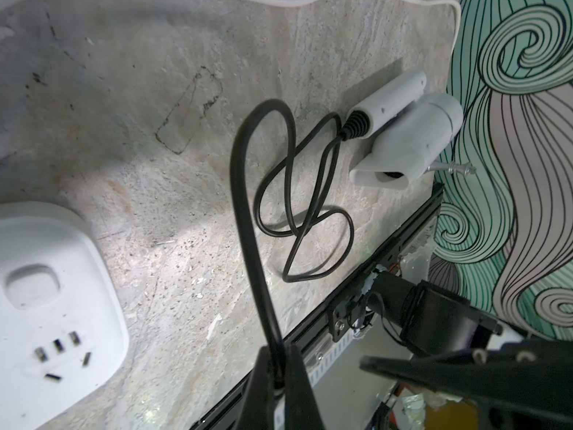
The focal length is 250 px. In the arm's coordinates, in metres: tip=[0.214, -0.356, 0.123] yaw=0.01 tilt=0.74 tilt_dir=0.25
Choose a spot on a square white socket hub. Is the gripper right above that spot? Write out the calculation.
Square white socket hub: at (31, 339)
Going straight down, the gripper lands at: (174, 252)
Offset right in the picture ≈ -0.074 m
Offset up in the picture ≈ -0.005 m
Picture right, in the arm's axes = (cos(yaw), sin(yaw)) = (cos(0.01), sin(0.01)) = (1.000, 0.010)
Picture up, in the arm's axes = (-sin(yaw), cos(yaw)) = (-0.010, 1.000)
Move = offset right × picture right + offset up × picture up = -0.074 × (1.000, 0.010) + (-0.005) × (-0.010, 1.000) = (-0.074, -0.006) m
New position = tip + move = (0.214, -0.356) + (-0.074, -0.006) = (0.140, -0.362) m
Length of the move = √((-0.074)² + (-0.006)²) = 0.074 m
Lined up (within 0.02 m)? 0.074 ≥ 0.02, so no
